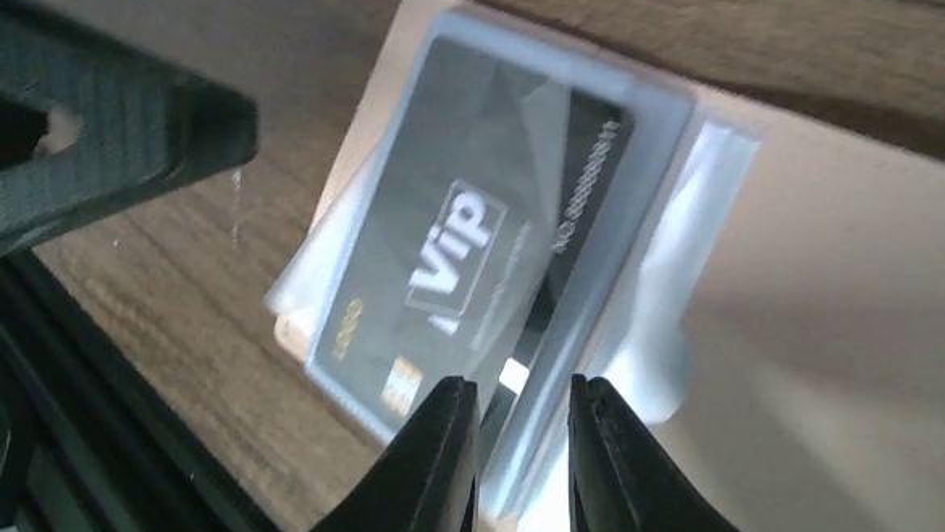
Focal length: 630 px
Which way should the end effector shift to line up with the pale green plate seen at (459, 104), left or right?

Not found

